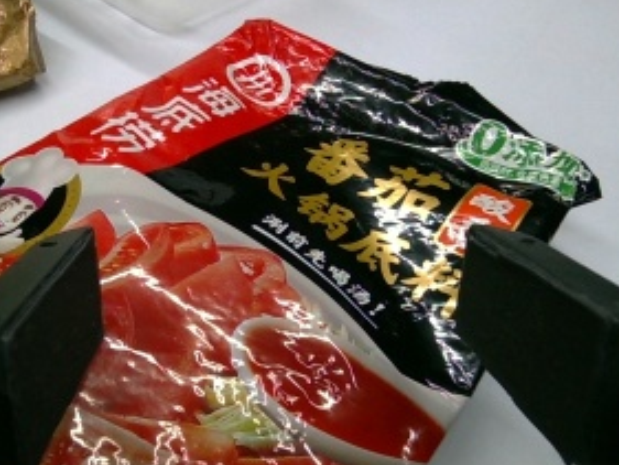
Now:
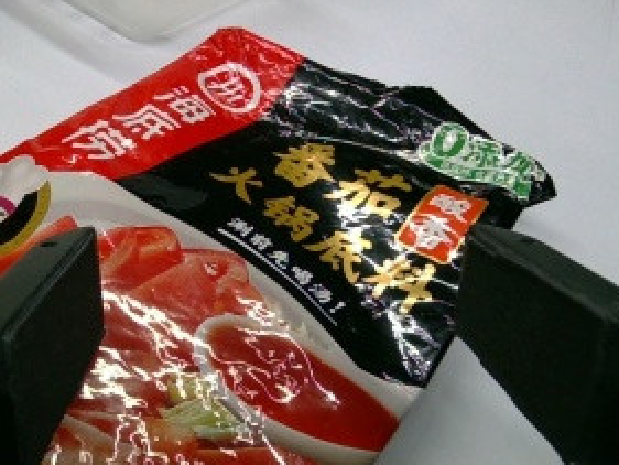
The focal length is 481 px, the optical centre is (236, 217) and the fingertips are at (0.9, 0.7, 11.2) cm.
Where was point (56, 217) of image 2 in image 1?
[87, 211]
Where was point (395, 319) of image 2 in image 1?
[437, 323]
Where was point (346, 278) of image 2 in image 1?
[385, 280]
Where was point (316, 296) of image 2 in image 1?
[355, 298]
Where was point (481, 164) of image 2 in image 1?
[523, 163]
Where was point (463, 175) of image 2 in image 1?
[504, 174]
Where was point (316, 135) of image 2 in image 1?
[348, 131]
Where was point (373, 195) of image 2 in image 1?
[410, 193]
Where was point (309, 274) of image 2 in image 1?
[347, 274]
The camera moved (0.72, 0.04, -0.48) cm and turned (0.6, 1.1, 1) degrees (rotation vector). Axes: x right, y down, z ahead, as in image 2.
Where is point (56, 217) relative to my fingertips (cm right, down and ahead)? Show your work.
In image 1: (87, 211)
Lens distortion: small
Without the rotation = (87, 211) rotated by (-0.6, -1.1, -1) degrees = (77, 219)
Shift in x = 77 - 56 = 21 px
Pixels from centre = 77 - 236 = -159 px
Depth = (focal length * move right - pixels from centre * move ahead) / shift = (481 * 0.72 - (-159) * (-0.48)) / 21 = (346.32 - 76.32) / 21 = 270 / 21 = 12.9 cm
Right of the camera = (x - centre x) * depth / focal length = (56 - 236) * 12.9 / 481 = -4.8 cm
Down from the camera = (y - centre y) * depth / focal length = (217 - 217) * 12.9 / 481 = 0.0 cm
From the fingertips = (right, down, depth) - fingertips = (-4.8, 0.0, 12.9) - (0.9, 0.7, 11.2) = (-5.7, -0.7, 1.7) cm
Between the fingers? no
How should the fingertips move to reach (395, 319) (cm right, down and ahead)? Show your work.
In image 1: (437, 323)
Lens distortion: small
Without the rotation = (437, 323) rotated by (-0.6, -1.1, -1) degrees = (429, 324)
Shift in x = 429 - 395 = 34 px
Pixels from centre = 429 - 236 = 193 px
Depth = (focal length * move right - pixels from centre * move ahead) / shift = (481 * 0.72 - 193 * (-0.48)) / 34 = (346.32 - (-92.64)) / 34 = 438.96 / 34 = 12.9 cm
Right of the camera = (x - centre x) * depth / focal length = (395 - 236) * 12.9 / 481 = 4.3 cm
Down from the camera = (y - centre y) * depth / focal length = (319 - 217) * 12.9 / 481 = 2.7 cm
From the fingertips = (right, down, depth) - fingertips = (4.3, 2.7, 12.9) - (0.9, 0.7, 11.2) = (3.4, 2.0, 1.7) cm
Between the fingers? no
